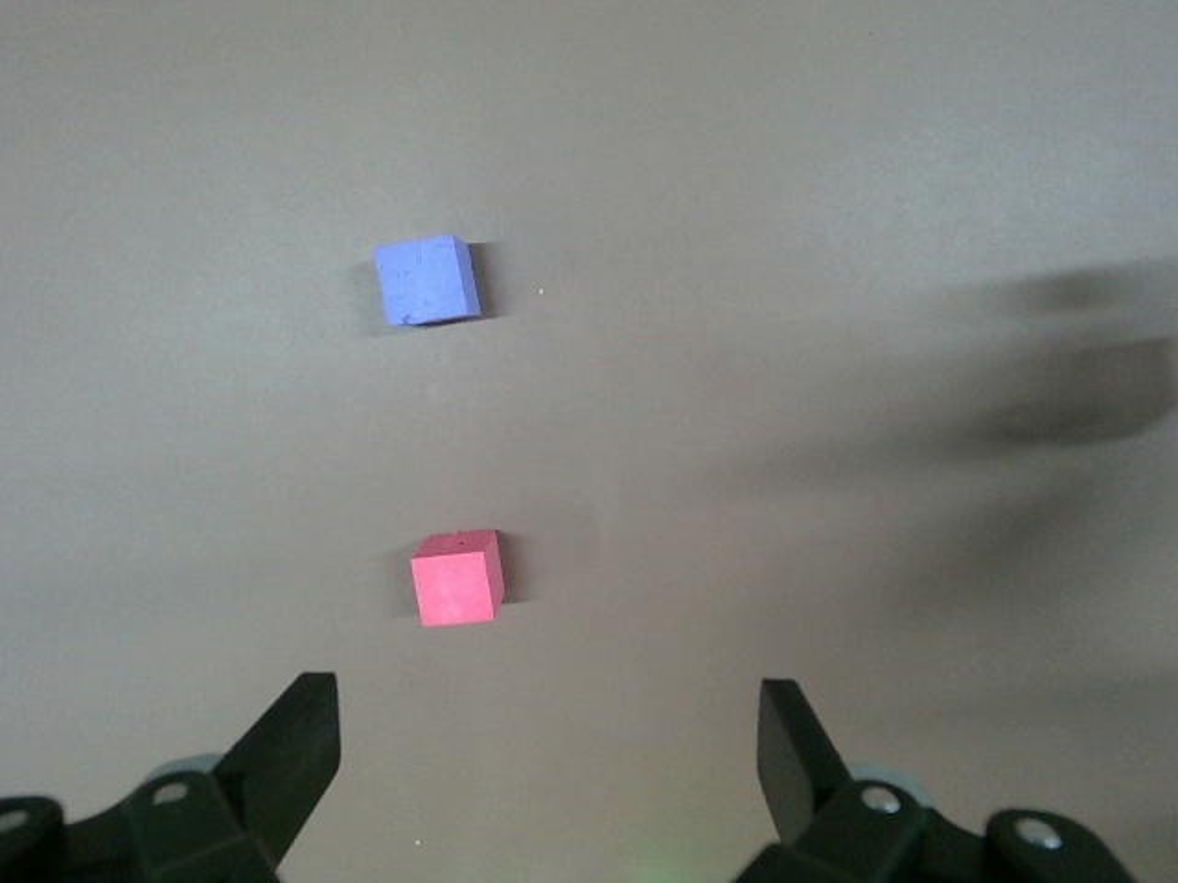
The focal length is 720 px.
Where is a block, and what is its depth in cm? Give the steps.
Location: (427, 275)
Opposite edges: (420, 239), (434, 322)
Size in pixels = √((434 - 420)² + (322 - 239)²) = 84 px
Real size ≈ 6.1 cm
Depth = focal length × real size / size in pixels = 720 × 6.1 / 84 = 52.3 cm
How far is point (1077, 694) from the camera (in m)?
0.64
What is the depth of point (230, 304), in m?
0.59
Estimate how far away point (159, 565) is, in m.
0.64
